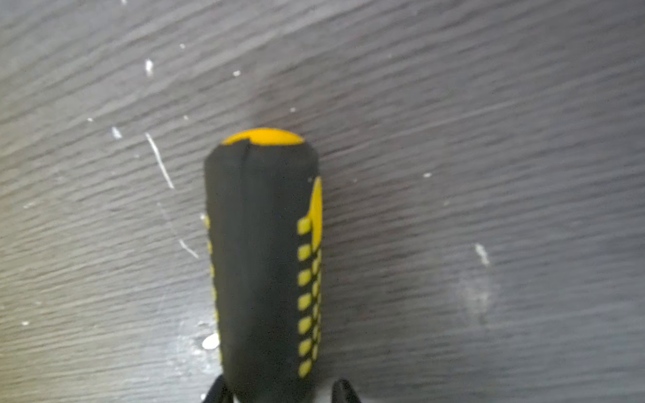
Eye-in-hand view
Q1. I'd like the distance from the camera to pixel column 378, row 401.
(1) 98 millimetres
(2) 208 millimetres
A1. 1

Q2. From where this photo was taken, how far away is the screwdriver @ column 264, row 269?
(1) 67 millimetres
(2) 39 millimetres
(3) 198 millimetres
(4) 115 millimetres
A2. 1

Q3. How much distance separates the camera from pixel column 65, row 257?
(1) 153 millimetres
(2) 102 millimetres
A3. 2

Q4. From the camera, how far is pixel column 510, row 390?
(1) 148 millimetres
(2) 58 millimetres
(3) 36 millimetres
(4) 92 millimetres
A4. 4

Q5. distance from camera to pixel column 122, row 80?
(1) 86 millimetres
(2) 51 millimetres
A5. 1

